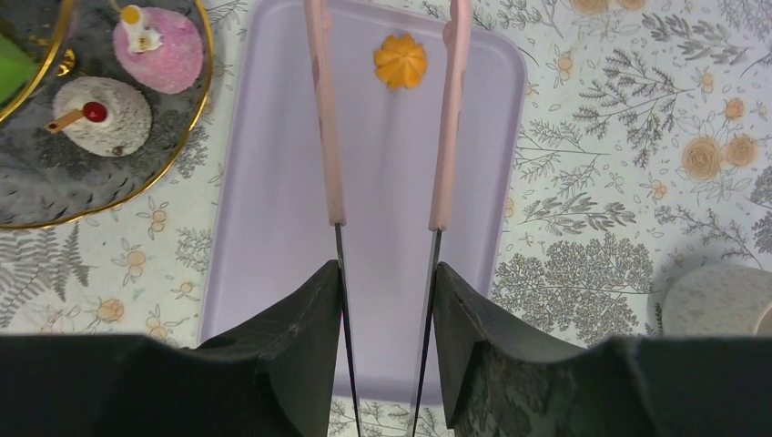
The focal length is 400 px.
<question>what's the x/y/z offset of the small orange pastry from the fingertips in cm? camera axes: x right, y down, z forward</question>
<answer>(0.9, -14.3, 15.4)</answer>
